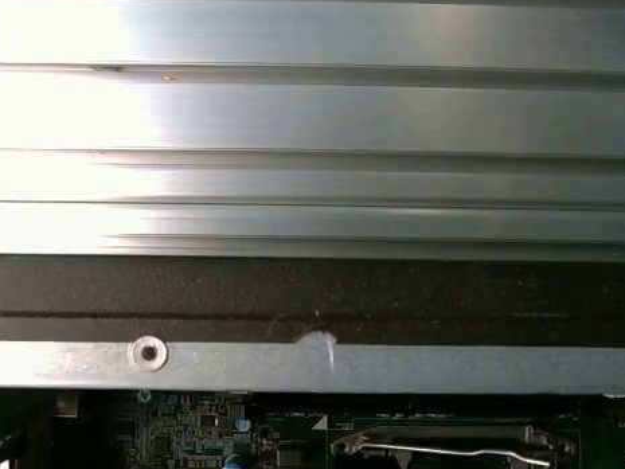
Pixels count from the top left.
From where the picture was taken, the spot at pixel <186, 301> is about 7.2 cm away.
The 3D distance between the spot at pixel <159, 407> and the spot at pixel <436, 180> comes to 15.9 cm.
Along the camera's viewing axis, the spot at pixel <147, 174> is 25.3 cm out.
